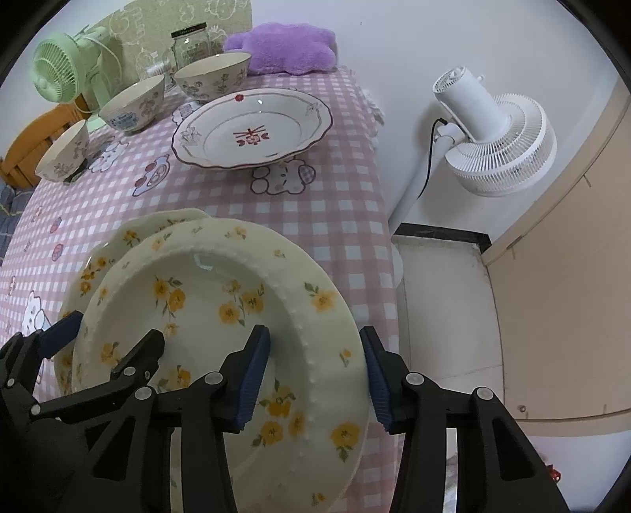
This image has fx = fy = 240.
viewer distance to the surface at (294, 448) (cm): 8.6
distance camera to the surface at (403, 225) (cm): 100.4
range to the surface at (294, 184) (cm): 21.8
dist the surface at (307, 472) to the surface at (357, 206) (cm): 19.8
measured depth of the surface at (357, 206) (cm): 20.9
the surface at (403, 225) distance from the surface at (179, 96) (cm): 95.3
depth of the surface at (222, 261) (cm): 13.0
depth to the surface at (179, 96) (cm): 32.4
